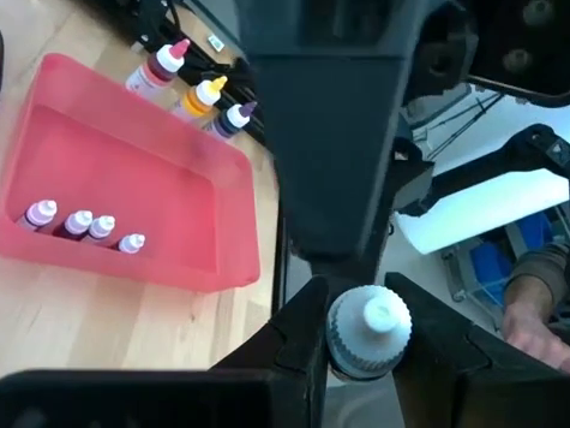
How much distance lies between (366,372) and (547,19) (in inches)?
4.90

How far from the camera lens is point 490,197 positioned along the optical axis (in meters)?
2.246

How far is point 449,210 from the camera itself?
7.857ft

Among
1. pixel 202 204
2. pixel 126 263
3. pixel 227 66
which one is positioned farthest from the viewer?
pixel 227 66

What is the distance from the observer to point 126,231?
16.90 inches

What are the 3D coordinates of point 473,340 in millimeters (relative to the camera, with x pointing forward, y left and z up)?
(61, -31, -21)

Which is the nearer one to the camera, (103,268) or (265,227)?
(103,268)

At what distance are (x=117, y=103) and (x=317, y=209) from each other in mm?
419

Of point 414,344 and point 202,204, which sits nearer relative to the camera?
point 414,344

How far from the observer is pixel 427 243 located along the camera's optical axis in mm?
2551

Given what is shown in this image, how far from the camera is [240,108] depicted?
50.8 centimetres

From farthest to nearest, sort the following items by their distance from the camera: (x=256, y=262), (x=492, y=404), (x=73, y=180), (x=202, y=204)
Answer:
(x=202, y=204)
(x=256, y=262)
(x=73, y=180)
(x=492, y=404)

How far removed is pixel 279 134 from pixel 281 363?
0.042m

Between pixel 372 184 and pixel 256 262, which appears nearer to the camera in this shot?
pixel 372 184

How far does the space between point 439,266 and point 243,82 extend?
3.083 metres

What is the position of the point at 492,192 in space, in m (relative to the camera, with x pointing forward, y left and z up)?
(2.231, -1.245, 0.126)

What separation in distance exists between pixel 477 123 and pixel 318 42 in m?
3.069

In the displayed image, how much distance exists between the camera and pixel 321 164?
0.074 metres

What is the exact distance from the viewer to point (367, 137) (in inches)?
2.88

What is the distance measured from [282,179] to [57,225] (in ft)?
1.216

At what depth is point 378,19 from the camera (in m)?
0.078

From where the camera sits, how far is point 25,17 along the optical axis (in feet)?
1.454

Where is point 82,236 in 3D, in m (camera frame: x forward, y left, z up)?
(0.369, 0.185, -0.020)
